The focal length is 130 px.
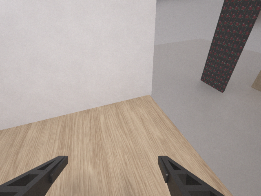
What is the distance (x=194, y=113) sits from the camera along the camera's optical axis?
1.719 m

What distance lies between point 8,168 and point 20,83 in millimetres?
272

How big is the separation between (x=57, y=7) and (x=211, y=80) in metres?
2.433

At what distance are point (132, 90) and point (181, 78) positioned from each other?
2198 mm

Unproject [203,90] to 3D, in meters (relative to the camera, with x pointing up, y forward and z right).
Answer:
(0.120, 2.146, 1.214)

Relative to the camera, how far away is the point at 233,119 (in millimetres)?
1601

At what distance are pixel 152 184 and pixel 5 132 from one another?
1.910 ft

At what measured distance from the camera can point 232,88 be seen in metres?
2.160

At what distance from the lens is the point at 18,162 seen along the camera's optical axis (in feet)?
1.316

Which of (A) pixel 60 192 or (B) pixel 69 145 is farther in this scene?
(B) pixel 69 145

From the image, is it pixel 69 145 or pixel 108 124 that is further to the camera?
pixel 108 124

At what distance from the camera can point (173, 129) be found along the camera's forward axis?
0.475 m

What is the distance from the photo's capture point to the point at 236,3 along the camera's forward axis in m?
1.611

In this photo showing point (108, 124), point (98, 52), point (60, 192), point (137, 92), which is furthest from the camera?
point (137, 92)

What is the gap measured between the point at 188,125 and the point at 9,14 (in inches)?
66.43

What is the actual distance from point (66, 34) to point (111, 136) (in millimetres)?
372

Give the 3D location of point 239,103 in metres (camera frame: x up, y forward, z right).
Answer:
(-0.074, 1.846, 1.574)

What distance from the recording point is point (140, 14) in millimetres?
450

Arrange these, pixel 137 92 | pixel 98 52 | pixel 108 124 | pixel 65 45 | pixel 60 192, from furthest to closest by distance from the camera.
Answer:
pixel 137 92
pixel 108 124
pixel 98 52
pixel 65 45
pixel 60 192

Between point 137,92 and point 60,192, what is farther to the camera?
point 137,92

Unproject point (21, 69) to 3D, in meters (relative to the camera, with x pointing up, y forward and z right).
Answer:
(0.096, 0.425, -0.361)

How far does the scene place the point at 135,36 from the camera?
0.484 meters

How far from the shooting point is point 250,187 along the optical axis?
1.016 metres
